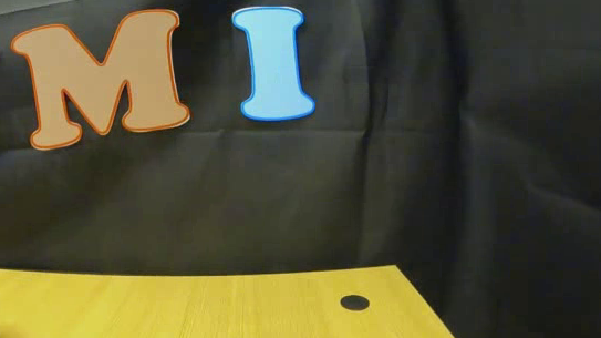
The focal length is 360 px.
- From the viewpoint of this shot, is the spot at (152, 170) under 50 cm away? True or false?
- False
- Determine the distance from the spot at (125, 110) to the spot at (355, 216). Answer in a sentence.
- A string stretched from the spot at (125, 110) to the spot at (355, 216) would measure 56.9 cm.
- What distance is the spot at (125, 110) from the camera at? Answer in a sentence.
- The z-distance from the camera to the spot at (125, 110) is 69.6 cm.
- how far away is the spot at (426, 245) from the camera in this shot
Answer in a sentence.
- From where the picture was taken, the spot at (426, 245) is about 88.8 cm away.
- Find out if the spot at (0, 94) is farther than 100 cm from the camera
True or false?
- False
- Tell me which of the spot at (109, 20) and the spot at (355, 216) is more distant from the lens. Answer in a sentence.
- Between the spot at (109, 20) and the spot at (355, 216), the more distant from the lens is the spot at (355, 216).
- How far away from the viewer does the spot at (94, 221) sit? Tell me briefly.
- The spot at (94, 221) sits 71.0 cm from the camera.
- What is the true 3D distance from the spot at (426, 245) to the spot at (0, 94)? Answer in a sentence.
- Taking depth into account, the spot at (426, 245) and the spot at (0, 94) are 111.1 cm apart.
